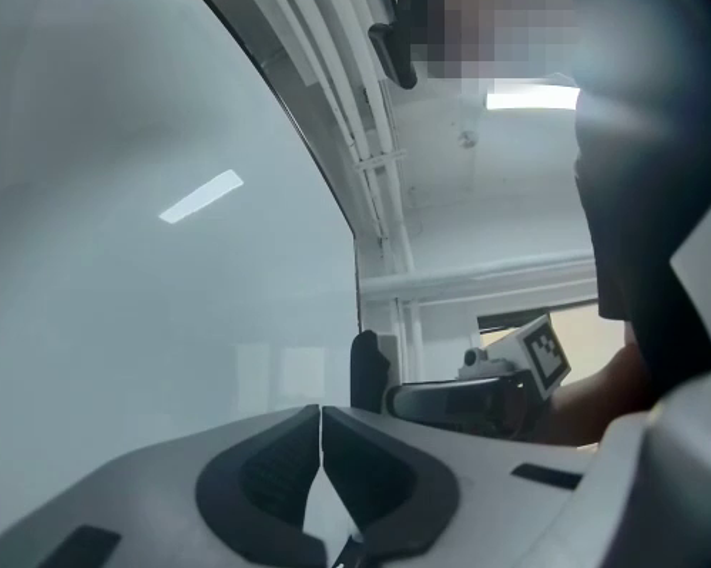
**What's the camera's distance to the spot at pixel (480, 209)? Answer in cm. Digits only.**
258.6

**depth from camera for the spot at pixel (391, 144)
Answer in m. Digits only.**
1.516

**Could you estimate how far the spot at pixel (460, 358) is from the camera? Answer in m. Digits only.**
2.196

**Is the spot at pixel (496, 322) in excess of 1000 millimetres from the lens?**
yes

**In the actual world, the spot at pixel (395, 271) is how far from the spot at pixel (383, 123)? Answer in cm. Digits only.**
141.4

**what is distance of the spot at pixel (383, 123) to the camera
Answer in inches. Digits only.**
53.4

